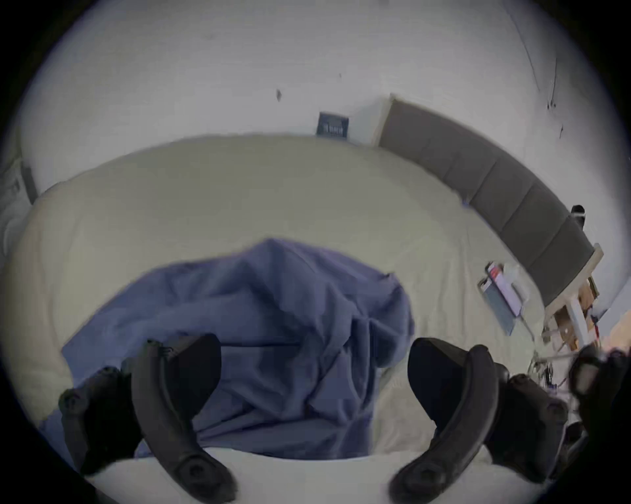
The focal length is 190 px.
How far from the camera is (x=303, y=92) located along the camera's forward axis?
25.35 inches

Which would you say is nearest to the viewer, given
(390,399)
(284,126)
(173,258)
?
(390,399)

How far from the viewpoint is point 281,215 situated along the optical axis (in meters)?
0.286

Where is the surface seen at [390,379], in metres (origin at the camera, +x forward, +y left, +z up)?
(0.155, -0.077, -0.132)

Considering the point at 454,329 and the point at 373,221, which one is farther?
the point at 373,221

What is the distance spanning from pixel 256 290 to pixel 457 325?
0.925 ft

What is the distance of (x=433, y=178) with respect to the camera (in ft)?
2.036

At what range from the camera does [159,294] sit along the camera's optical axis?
0.142 meters

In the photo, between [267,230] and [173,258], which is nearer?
[173,258]

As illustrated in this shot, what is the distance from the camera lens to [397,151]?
78.6 cm

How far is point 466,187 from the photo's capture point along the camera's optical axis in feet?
1.702

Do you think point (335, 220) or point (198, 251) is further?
point (335, 220)

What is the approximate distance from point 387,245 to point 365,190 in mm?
183

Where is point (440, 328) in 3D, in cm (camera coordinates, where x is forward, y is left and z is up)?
(20.7, -17.1, -10.4)

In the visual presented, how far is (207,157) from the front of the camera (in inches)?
15.83

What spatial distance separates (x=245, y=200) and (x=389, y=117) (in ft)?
3.106

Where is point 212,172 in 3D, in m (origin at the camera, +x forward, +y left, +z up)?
(0.346, 0.229, 0.177)

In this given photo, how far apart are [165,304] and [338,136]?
1.035 m

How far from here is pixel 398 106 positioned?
700 mm

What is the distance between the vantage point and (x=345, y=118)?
812 millimetres

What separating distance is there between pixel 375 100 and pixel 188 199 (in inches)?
41.47

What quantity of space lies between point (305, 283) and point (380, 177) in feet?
1.581

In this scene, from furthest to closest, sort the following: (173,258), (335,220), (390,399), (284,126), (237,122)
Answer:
(284,126) > (237,122) > (335,220) > (173,258) > (390,399)
